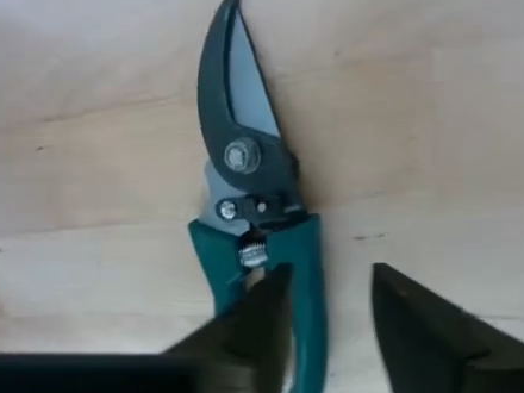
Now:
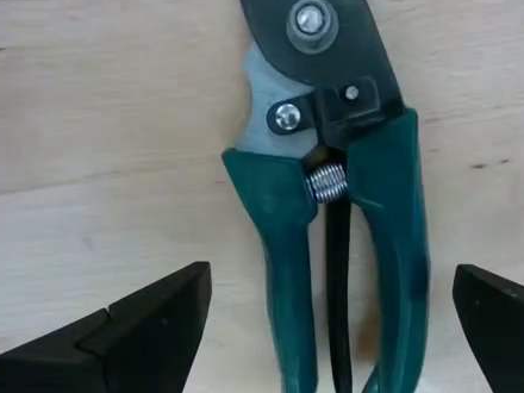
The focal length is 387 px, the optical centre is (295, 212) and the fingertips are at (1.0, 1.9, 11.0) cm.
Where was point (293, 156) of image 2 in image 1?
[234, 234]
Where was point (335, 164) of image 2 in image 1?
[260, 244]
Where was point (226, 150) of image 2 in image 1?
[191, 221]
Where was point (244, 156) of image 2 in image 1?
[202, 228]
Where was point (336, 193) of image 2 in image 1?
[258, 263]
